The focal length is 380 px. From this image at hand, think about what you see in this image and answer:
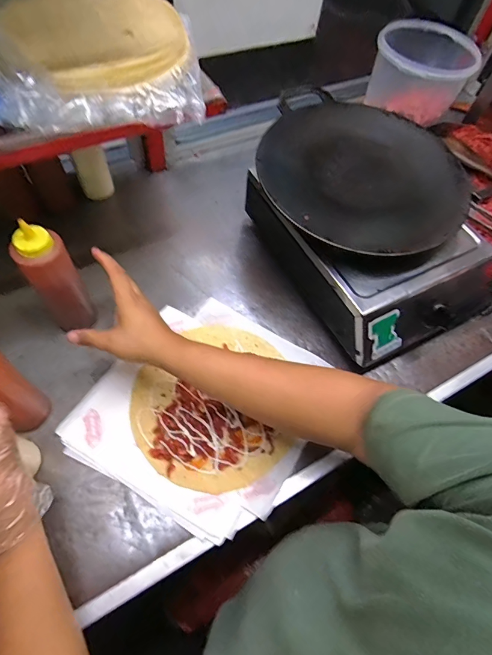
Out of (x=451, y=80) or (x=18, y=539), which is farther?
(x=451, y=80)

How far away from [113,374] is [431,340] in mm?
530

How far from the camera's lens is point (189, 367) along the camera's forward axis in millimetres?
460

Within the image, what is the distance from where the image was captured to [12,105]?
0.390 metres

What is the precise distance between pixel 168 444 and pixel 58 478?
0.149m

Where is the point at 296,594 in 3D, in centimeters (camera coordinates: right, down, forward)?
(4.4, 23.3, 33.3)

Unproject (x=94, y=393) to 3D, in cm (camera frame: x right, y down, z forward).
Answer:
(-22.3, 9.7, 56.3)

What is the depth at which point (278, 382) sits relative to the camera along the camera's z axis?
453mm

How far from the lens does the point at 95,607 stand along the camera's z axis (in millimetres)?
420

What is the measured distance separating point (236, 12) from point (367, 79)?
0.371 meters

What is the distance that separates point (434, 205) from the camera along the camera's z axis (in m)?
0.593

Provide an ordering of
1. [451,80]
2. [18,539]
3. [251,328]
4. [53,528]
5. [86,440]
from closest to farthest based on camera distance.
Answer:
[18,539]
[53,528]
[86,440]
[251,328]
[451,80]

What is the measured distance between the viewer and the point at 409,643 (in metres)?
0.221

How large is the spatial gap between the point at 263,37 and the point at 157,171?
0.321m

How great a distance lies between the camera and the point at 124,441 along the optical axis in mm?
527

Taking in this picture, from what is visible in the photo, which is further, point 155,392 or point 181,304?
point 181,304

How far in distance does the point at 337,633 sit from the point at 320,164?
603mm

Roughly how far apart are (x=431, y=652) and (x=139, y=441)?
0.405 metres

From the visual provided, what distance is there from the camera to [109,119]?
412 millimetres

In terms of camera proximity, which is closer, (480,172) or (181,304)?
(181,304)

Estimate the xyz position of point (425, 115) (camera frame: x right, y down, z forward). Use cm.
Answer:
(41.0, -48.5, 87.2)

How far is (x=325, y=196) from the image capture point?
1.934ft

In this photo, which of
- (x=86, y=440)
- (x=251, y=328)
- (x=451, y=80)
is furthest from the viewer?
(x=451, y=80)
